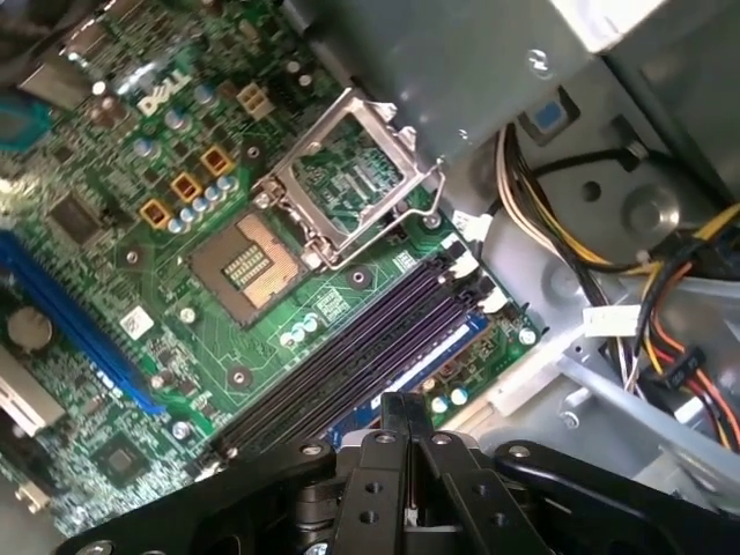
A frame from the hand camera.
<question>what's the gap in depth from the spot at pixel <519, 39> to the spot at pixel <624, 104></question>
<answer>14cm</answer>
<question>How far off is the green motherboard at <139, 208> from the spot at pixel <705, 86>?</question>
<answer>25cm</answer>
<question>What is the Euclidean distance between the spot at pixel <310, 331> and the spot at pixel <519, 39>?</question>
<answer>15cm</answer>
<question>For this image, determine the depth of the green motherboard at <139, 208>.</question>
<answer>21cm</answer>
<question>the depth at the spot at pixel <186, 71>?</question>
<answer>20cm</answer>
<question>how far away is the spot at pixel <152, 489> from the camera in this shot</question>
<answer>22cm</answer>
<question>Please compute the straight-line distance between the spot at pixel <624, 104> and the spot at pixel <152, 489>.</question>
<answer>30cm</answer>
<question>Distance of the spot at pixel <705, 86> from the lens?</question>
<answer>18cm</answer>
